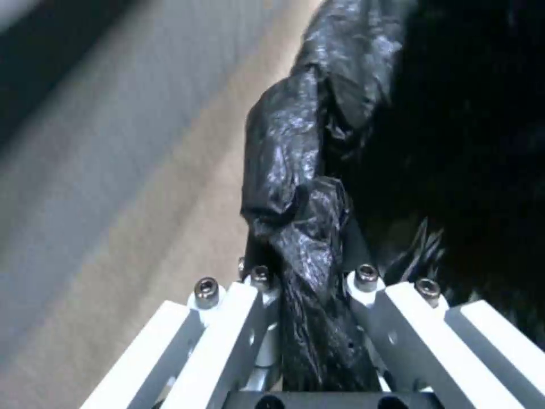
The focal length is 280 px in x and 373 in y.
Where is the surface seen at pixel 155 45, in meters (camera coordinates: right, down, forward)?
(-0.120, -0.124, 0.281)

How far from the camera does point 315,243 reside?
0.333 feet

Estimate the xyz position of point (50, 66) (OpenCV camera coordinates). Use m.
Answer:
(-0.156, -0.074, 0.192)

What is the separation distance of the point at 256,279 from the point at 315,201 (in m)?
0.031

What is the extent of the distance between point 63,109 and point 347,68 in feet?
0.738

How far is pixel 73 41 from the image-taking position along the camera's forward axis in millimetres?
197

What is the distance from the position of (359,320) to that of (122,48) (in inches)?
10.25

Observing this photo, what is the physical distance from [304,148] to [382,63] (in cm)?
5.7

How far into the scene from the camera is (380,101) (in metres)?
0.133

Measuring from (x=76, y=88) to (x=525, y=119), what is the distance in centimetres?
31.8

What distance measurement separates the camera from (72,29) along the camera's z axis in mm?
192

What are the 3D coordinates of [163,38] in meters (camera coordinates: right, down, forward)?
(-0.114, -0.131, 0.286)

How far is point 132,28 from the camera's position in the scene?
24.4 centimetres

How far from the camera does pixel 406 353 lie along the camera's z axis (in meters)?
0.077

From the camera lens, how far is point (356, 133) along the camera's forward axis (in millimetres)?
129

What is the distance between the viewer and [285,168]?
0.353 feet

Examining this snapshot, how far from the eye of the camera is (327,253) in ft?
0.330
